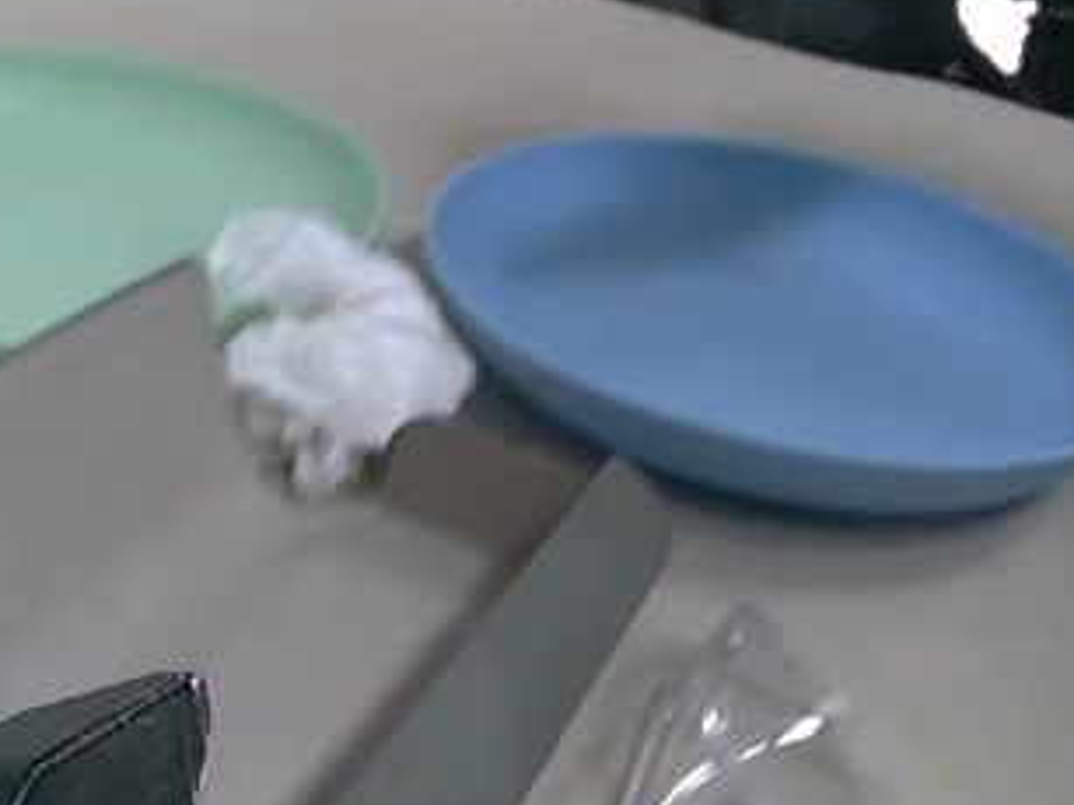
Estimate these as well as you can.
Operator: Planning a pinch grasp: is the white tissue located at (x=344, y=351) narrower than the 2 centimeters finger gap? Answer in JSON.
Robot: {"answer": false}
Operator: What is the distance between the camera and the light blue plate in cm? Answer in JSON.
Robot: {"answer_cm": 39.1}
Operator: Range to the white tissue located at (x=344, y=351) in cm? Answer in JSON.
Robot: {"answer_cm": 29.2}
